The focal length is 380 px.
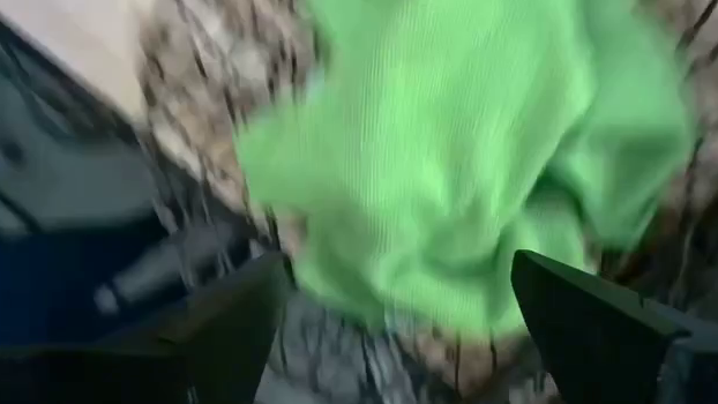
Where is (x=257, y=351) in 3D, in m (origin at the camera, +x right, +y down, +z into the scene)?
(-0.024, 0.035, 0.089)

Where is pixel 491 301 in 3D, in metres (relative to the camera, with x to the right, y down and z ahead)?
(0.066, 0.050, 0.185)

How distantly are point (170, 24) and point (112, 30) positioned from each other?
2.53 inches

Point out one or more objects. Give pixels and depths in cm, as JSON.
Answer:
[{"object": "green towel", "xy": [455, 144], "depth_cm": 15.8}]

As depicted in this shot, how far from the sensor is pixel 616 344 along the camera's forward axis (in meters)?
0.067

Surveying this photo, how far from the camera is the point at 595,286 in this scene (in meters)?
0.079

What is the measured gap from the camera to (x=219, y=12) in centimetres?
28.5

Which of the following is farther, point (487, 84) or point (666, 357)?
point (487, 84)

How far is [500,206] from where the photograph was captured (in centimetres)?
16.3

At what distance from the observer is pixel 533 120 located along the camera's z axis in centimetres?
15.3

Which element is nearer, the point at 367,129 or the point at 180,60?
the point at 367,129

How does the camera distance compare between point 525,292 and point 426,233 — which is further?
point 426,233

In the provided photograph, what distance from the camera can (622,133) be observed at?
0.160 meters

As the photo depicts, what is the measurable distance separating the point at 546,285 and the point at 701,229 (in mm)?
147

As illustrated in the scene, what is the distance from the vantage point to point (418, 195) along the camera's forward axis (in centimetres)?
16.4

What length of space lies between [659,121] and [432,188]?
10.2cm

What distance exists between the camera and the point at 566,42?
0.476 ft

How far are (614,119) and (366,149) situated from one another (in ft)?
0.352
